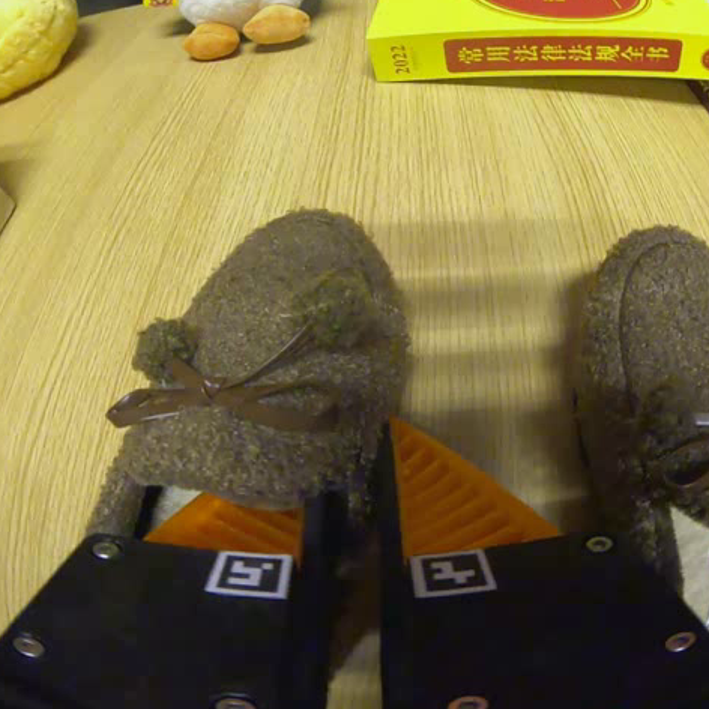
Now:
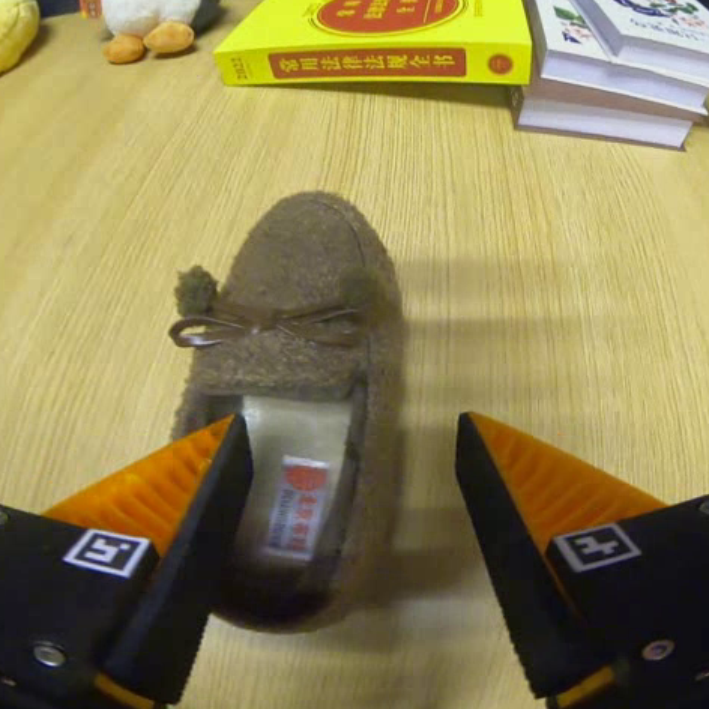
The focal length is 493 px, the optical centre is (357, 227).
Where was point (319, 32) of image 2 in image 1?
[500, 15]
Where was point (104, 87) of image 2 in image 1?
[197, 91]
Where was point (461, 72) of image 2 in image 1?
[674, 67]
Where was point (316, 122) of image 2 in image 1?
[521, 127]
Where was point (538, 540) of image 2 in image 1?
on the gripper
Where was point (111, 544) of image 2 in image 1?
on the gripper
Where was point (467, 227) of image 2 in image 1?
out of view
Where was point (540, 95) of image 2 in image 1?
out of view
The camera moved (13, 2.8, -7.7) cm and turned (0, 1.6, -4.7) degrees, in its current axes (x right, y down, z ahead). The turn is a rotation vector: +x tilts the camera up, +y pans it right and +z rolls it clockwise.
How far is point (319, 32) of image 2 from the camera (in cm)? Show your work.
In image 1: (500, 15)
Lens distortion: too large to triangulate
Depth ≈ 37.2 cm
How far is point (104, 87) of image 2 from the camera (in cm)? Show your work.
In image 1: (197, 91)
Lens distortion: too large to triangulate
Depth ≈ 43.6 cm
